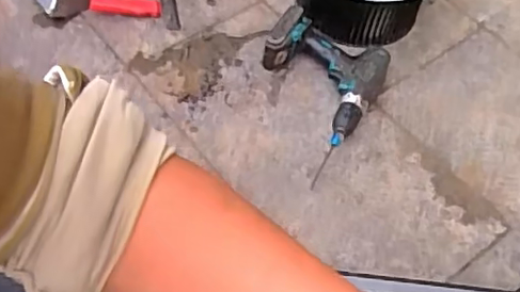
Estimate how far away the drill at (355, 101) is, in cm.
109.3
